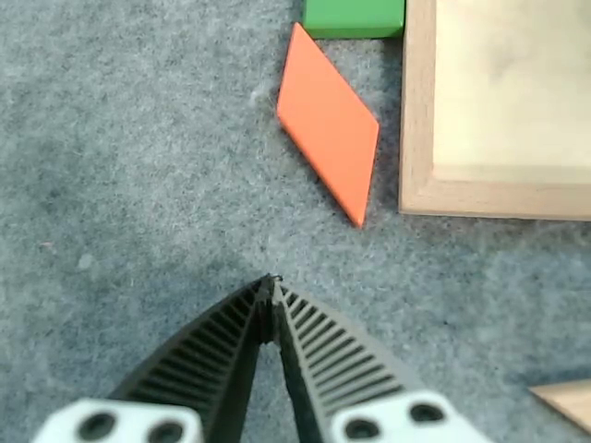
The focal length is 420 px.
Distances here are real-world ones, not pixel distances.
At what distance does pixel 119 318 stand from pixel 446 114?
0.130 m

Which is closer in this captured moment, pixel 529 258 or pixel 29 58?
pixel 529 258

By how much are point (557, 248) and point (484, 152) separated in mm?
37

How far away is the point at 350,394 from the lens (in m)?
0.079

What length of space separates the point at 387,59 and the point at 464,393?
112 millimetres

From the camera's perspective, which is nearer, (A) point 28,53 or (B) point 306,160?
(B) point 306,160

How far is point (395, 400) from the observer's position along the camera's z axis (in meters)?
0.073

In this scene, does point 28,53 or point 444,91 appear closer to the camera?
point 444,91

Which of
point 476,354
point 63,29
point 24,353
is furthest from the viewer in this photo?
point 63,29

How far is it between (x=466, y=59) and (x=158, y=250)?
12.4 cm

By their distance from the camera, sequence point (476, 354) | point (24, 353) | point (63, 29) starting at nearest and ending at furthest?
point (476, 354), point (24, 353), point (63, 29)

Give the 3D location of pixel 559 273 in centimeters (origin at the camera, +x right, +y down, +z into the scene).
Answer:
(8.0, 1.5, 12.7)

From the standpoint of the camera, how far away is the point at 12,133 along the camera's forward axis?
6.58 inches

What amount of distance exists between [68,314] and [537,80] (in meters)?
0.178

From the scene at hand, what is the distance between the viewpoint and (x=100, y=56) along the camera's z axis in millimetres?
166

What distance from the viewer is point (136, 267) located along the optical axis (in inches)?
5.85

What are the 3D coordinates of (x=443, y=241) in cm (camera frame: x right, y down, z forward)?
(4.7, 0.6, 13.3)

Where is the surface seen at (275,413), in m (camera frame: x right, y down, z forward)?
(-0.006, 0.060, 0.133)

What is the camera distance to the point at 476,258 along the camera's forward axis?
131 mm

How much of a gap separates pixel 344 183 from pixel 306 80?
3.8cm

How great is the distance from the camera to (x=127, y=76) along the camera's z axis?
0.533 ft

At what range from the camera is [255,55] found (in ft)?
0.507

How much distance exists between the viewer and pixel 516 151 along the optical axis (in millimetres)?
132
